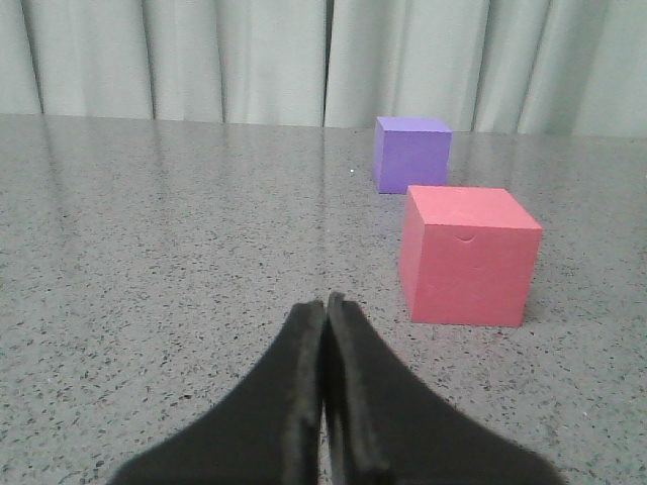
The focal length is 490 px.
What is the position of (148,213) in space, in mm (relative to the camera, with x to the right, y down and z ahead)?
(-141, -5, 397)

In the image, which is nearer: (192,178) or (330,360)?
(330,360)

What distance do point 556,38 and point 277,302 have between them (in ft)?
1.93

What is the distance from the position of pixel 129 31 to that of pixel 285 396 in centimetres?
67.9

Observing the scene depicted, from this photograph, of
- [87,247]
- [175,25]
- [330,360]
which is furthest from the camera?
[175,25]

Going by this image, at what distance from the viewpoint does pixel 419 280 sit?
0.860 ft

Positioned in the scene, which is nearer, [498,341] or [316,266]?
[498,341]

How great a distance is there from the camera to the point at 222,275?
12.23 inches

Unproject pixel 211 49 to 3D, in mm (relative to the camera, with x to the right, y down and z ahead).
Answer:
(-150, -227, 662)

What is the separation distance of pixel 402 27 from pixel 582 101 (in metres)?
0.28

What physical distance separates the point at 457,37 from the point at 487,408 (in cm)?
56.1

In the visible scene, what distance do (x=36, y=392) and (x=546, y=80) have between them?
0.70 metres

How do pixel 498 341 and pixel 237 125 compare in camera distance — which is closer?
pixel 498 341

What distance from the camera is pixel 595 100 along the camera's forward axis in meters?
0.71

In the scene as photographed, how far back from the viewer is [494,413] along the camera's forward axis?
213mm

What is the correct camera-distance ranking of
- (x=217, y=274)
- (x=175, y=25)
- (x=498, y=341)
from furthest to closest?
(x=175, y=25) > (x=217, y=274) > (x=498, y=341)

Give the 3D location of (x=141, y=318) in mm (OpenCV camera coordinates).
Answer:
(-98, 53, 266)

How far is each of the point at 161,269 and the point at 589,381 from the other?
0.25 metres

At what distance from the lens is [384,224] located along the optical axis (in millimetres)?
394

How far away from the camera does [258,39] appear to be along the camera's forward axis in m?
0.66

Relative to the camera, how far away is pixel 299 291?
297 mm

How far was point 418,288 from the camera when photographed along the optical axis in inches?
10.40

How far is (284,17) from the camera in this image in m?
0.65
